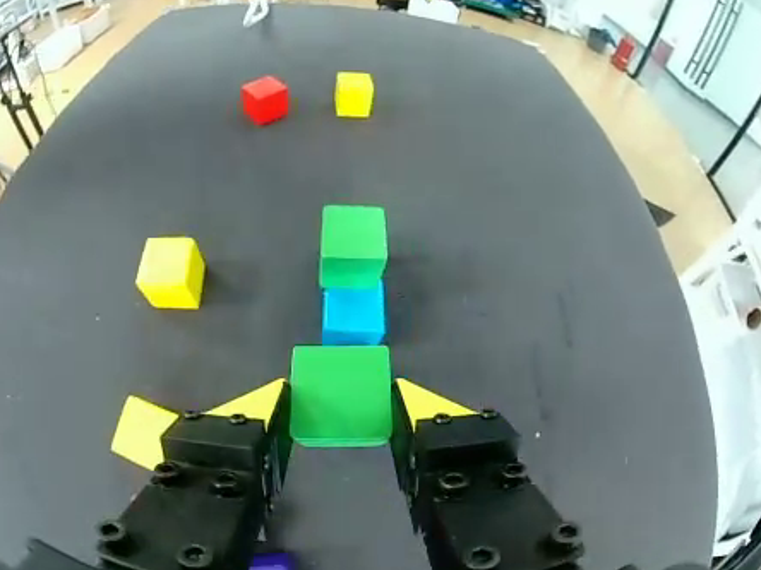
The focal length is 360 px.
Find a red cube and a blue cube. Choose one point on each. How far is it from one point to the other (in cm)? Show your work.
Red cube: at (264, 95), depth ≈ 27.7 cm
Blue cube: at (352, 312), depth ≈ 17.8 cm
Gap in the image plane ≈ 17.8 cm
Depth gap = 27.7 - 17.8 = 9.9 cm
Total distance = √(gap in the image plane² + depth gap²) = √(17.8² + 9.9²) = 20.4 cm
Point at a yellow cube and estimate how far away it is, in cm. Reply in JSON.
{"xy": [173, 266], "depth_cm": 17.8}
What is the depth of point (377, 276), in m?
0.175
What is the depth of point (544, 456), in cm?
16.7
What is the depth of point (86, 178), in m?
0.244
